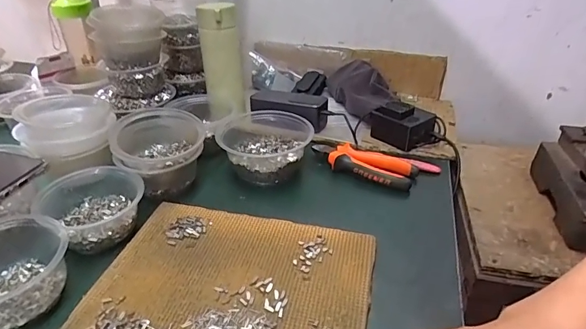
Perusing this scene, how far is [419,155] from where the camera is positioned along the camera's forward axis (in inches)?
23.79

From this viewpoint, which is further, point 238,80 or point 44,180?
point 238,80

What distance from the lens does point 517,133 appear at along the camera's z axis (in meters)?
0.799

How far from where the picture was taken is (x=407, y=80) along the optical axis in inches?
31.94

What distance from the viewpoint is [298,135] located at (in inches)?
26.31

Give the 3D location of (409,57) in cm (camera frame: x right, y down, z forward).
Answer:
(22.3, -20.5, 76.5)

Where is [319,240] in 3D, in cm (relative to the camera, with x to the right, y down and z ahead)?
(3.0, 8.5, 44.5)

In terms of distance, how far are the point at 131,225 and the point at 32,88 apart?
1.566ft

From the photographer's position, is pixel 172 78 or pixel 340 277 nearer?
pixel 340 277

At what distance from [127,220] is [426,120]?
444 millimetres

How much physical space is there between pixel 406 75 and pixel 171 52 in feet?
1.500

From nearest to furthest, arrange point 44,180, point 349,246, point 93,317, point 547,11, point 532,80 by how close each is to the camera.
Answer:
point 93,317, point 349,246, point 44,180, point 547,11, point 532,80

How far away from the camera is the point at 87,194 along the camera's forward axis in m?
0.490

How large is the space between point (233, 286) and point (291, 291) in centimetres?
5.8

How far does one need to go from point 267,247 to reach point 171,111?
0.795ft

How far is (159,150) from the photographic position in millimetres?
560

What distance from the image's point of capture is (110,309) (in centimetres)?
37.0

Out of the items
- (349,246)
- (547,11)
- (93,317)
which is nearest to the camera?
(93,317)

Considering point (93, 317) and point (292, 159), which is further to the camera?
point (292, 159)

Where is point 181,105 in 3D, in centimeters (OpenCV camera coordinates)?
(-18.4, -9.7, 65.3)

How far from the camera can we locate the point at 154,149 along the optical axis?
22.05 inches

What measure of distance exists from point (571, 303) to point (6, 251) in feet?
1.693

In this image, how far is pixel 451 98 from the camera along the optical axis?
0.785 meters
